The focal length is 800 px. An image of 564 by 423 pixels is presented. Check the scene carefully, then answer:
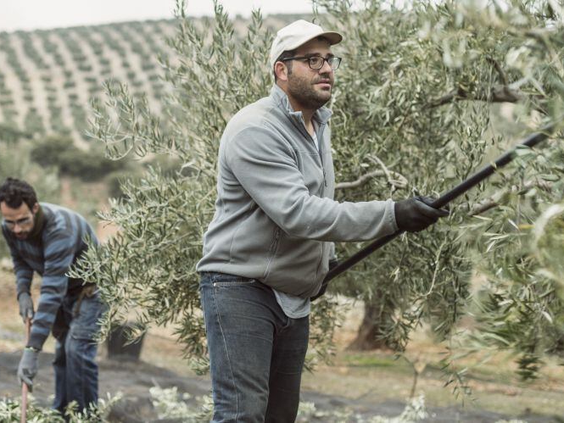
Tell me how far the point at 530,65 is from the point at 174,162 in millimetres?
31556

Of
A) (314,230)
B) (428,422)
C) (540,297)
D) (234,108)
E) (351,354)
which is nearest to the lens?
(540,297)

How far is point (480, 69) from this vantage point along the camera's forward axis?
177 inches

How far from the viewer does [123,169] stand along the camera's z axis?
44123 millimetres

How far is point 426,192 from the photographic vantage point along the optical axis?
478 cm

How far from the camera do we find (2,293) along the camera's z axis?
2341cm

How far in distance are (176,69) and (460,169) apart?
2.15 m

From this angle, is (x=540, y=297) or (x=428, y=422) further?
(x=428, y=422)

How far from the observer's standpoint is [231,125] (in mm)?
3519

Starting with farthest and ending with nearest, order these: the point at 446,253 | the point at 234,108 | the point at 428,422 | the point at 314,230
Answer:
the point at 428,422
the point at 234,108
the point at 446,253
the point at 314,230

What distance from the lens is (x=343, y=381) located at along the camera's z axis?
12193mm

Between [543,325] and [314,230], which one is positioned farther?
[314,230]

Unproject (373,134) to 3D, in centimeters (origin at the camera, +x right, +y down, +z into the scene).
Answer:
(60, -50, 524)

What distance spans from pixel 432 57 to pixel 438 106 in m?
0.55

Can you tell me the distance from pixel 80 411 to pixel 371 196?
117 inches

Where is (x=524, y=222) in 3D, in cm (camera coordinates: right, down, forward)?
(87, 4, 291)

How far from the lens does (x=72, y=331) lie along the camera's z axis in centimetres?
619

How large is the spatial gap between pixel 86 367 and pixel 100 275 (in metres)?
1.47

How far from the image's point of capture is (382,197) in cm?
516

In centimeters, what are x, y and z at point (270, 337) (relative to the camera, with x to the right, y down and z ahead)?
(-5, 56, 356)

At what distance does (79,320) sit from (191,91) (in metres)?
1.99

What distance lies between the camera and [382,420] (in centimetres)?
719

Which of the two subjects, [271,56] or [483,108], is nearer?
[271,56]
